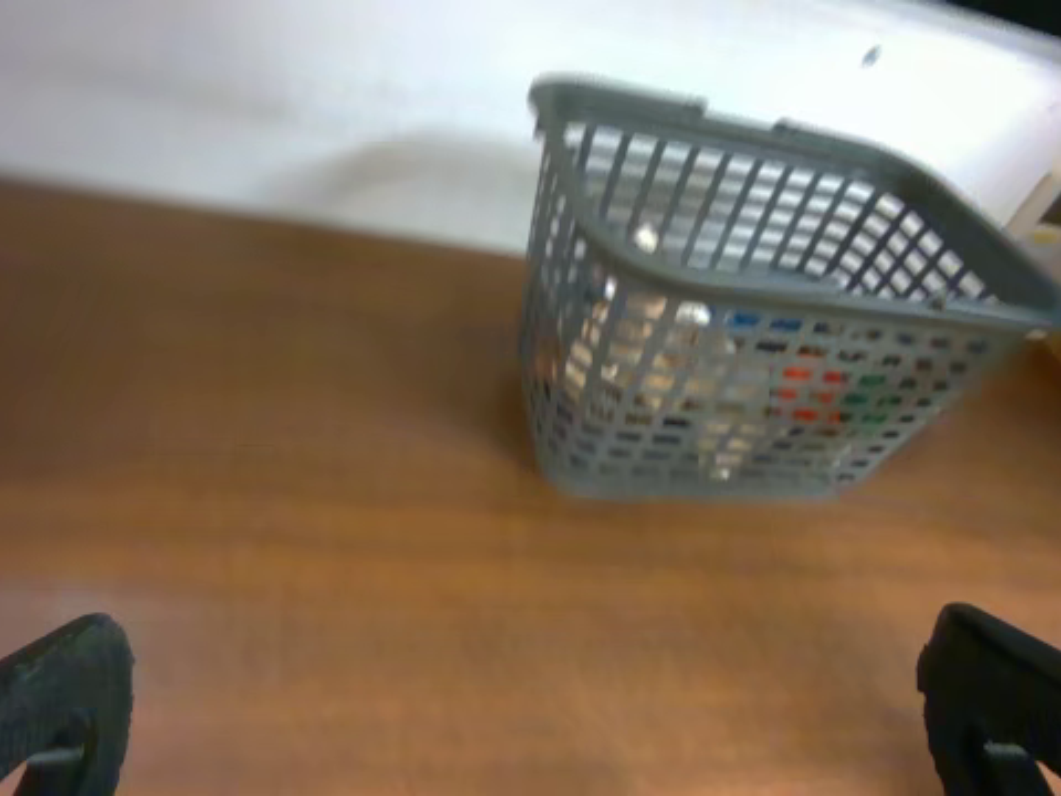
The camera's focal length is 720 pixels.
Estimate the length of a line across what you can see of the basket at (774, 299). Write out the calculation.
True size ≈ 35.7 cm
Edges: (792, 494), (806, 131)
Size in the image = sqrt((806 - 792)^2 + (494 - 131)^2) = 363 px
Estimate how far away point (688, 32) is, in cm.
77.0
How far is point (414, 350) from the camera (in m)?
0.74
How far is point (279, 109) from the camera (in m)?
0.76
